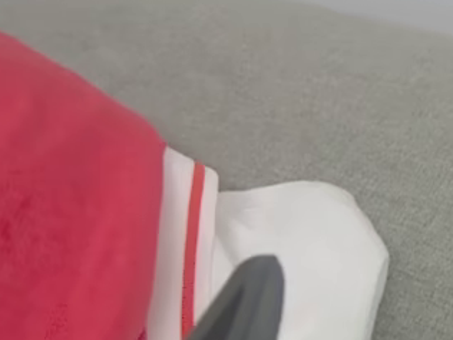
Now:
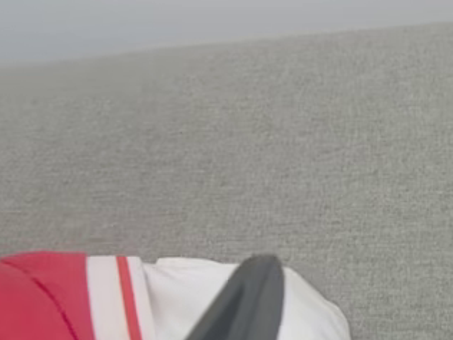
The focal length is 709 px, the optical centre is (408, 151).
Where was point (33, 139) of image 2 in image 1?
out of view
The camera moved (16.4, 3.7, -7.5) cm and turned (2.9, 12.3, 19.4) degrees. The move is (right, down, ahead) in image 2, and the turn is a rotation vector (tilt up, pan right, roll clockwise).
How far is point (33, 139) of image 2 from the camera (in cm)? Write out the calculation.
Match in image 1: out of view, so can't triangulate
Depth ≈ 35.7 cm
